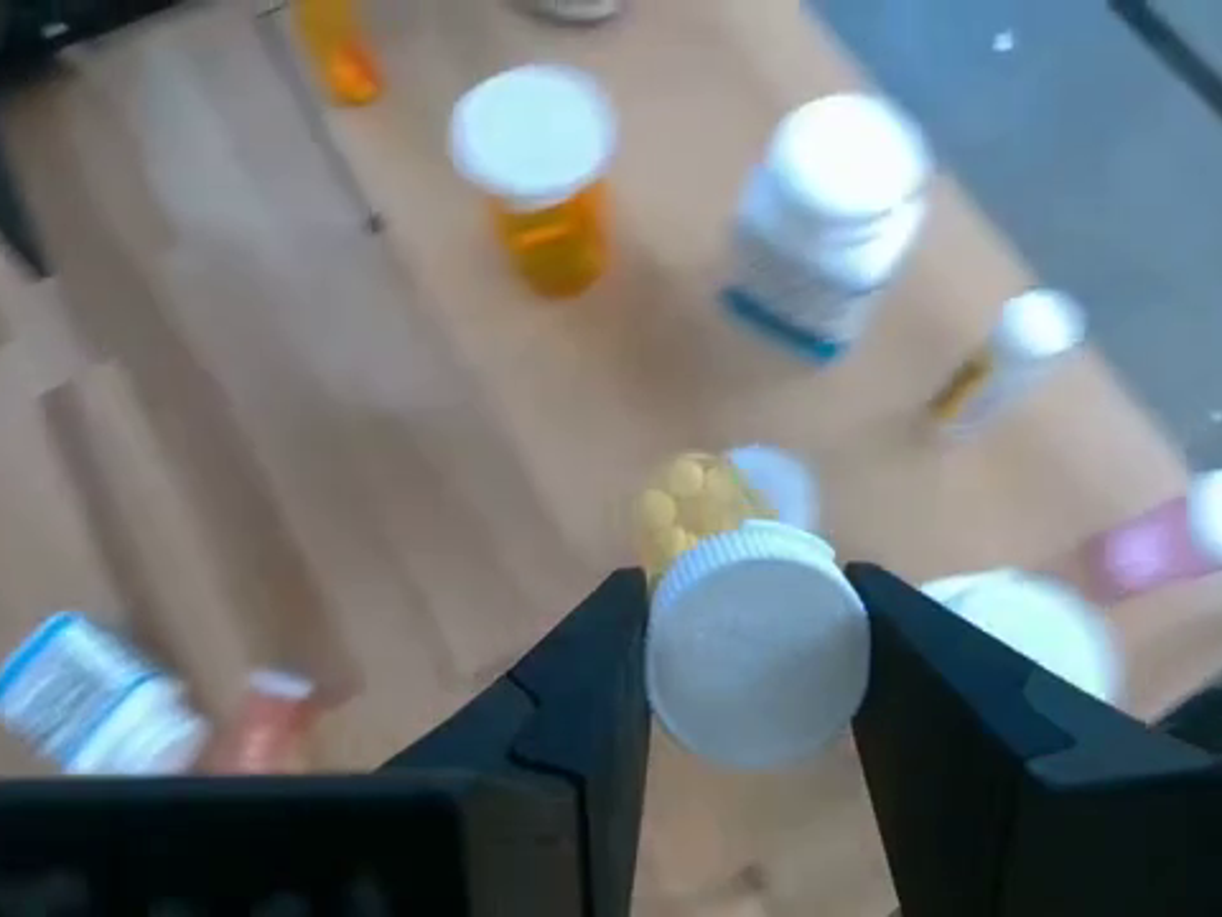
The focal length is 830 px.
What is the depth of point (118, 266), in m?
0.471
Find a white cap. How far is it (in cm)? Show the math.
Location: (762, 627)
Opposite edges: (758, 520), (758, 767)
Size in the image = 767 - 520 = 247 px
Physical size ~ 2.8 cm
Distance = focal length * physical size / size in the image = 830 * 2.8 / 247 = 9.4 cm
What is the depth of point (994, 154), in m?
1.530
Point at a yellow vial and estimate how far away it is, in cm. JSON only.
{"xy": [535, 123], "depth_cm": 24.4}
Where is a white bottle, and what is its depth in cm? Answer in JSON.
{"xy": [828, 217], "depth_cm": 22.5}
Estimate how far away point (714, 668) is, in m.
0.089
